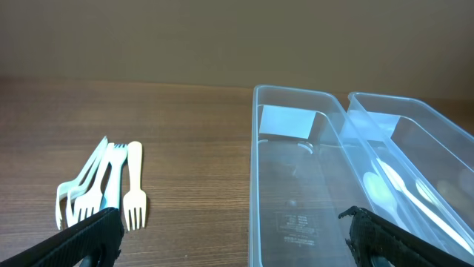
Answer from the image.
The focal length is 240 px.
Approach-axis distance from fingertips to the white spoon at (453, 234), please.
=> approximately 14.1 centimeters
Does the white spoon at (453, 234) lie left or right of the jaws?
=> right
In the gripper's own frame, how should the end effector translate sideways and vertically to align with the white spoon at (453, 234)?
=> 26.9 centimeters to the right; 17.0 centimeters down
